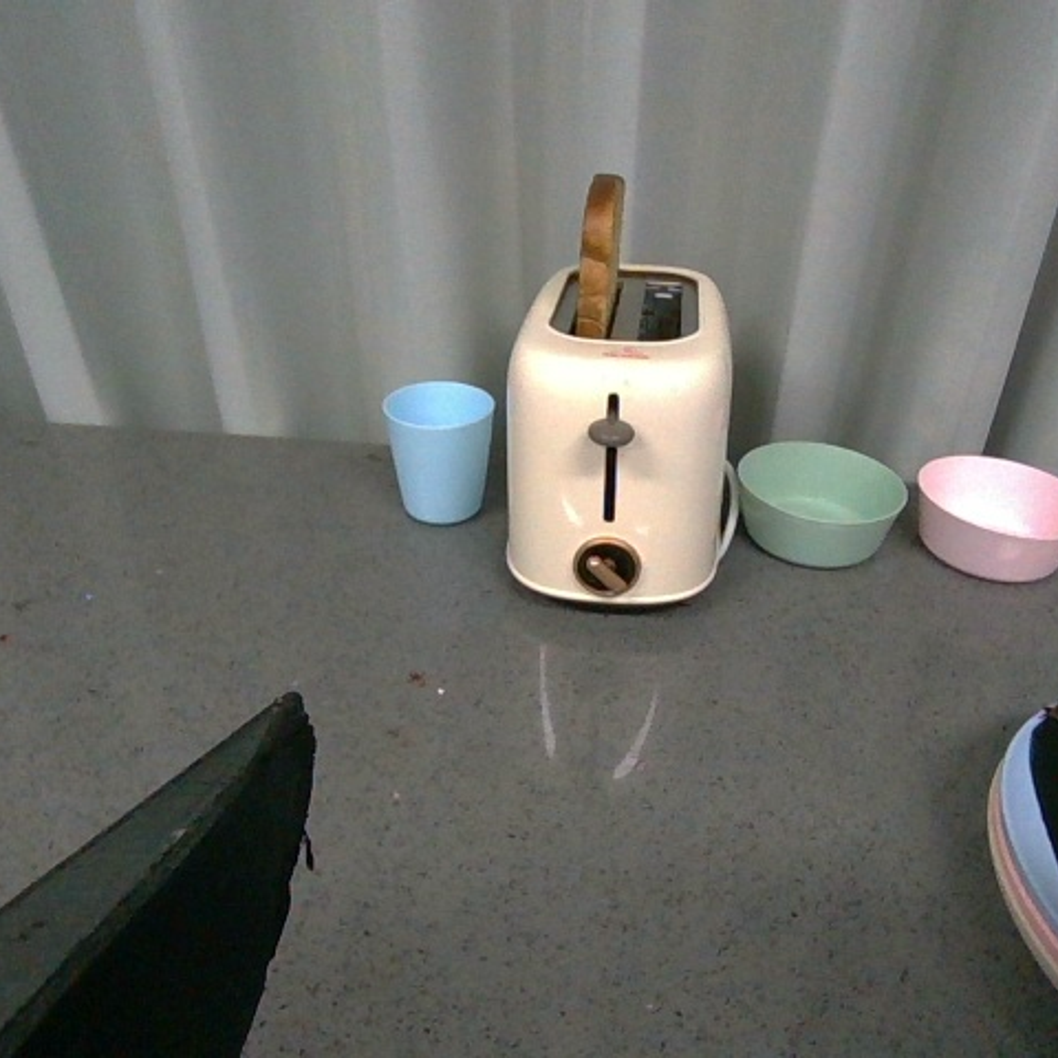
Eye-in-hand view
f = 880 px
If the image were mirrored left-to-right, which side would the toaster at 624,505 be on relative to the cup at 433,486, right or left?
left

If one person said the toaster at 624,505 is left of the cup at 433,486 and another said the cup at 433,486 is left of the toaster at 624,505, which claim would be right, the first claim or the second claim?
the second claim

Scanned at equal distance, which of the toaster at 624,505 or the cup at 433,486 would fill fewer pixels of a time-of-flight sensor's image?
the cup

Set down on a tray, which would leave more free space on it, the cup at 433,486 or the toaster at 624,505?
the cup

